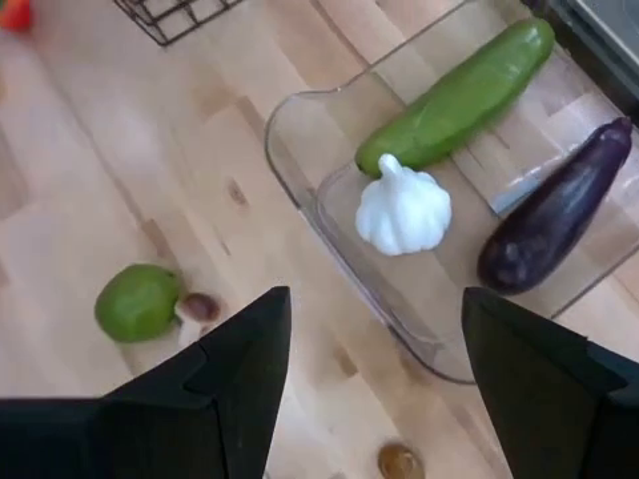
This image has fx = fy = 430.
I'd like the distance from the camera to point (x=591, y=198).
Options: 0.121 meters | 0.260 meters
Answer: 0.260 meters
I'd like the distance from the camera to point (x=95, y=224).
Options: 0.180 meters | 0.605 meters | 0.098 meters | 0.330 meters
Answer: 0.330 meters
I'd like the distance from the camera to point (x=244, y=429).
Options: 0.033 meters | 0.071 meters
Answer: 0.071 meters
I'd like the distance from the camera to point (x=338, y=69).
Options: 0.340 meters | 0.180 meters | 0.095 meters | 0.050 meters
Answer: 0.340 meters
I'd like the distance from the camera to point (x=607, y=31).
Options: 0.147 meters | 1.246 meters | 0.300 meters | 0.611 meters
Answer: 0.300 meters
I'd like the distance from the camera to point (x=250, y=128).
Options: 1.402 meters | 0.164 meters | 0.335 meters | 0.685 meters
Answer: 0.335 meters
